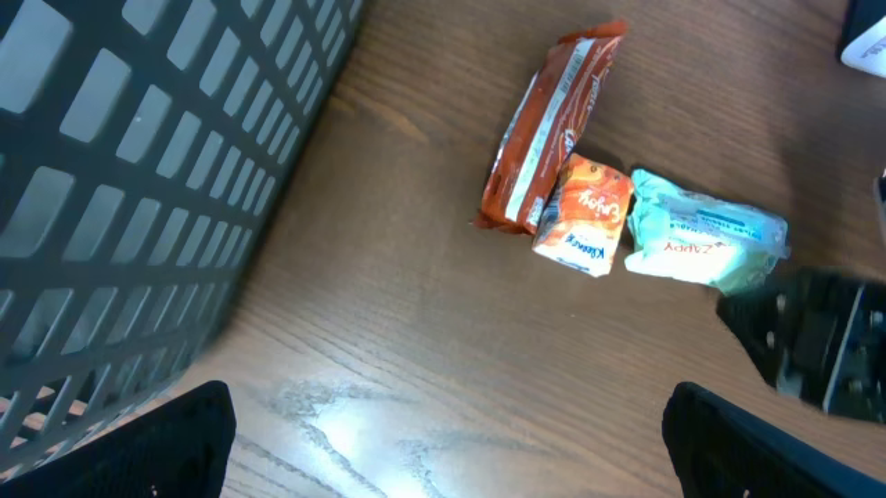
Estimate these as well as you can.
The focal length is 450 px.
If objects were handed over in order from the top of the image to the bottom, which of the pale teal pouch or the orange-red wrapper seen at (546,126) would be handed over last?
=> the pale teal pouch
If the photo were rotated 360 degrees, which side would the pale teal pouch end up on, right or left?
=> right
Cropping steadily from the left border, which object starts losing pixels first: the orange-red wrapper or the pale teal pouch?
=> the orange-red wrapper
